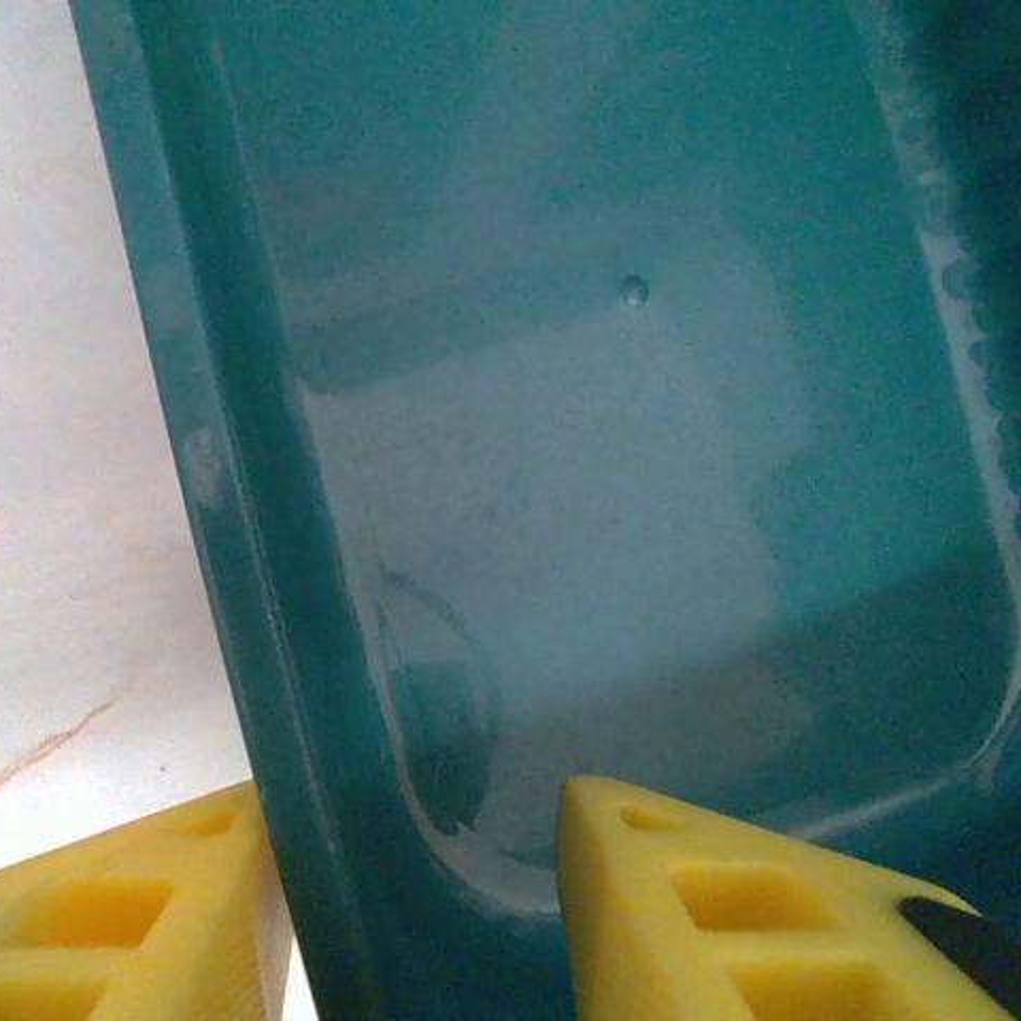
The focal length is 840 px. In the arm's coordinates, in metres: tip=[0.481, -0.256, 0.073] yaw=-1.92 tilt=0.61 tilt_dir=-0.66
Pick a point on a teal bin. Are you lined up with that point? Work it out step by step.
Teal bin: pixel (622, 352)
Where the gripper would land if it went straight down: (376, 761)
Gap right in the picture ~ 0.044 m
Gap up in the picture ~ 0.068 m
Picture right, in the arm's axes = (cos(yaw), sin(yaw)) = (cos(-1.92), sin(-1.92)) = (-0.342, -0.940)
Picture up, in the arm's axes = (-sin(yaw), cos(yaw)) = (0.940, -0.342)
Move = gap right * picture right + gap up * picture up = 0.044 * (-0.342, -0.940) + 0.068 * (0.940, -0.342) = (0.049, -0.065) m
Goal = tip + move = (0.481, -0.256) + (0.049, -0.065) = (0.530, -0.321) m
Distance to move = sqrt(0.049**2 + (-0.065)**2) = 0.081 m
Lined up (within 0.02 m)? 0.081 >= 0.02, so no
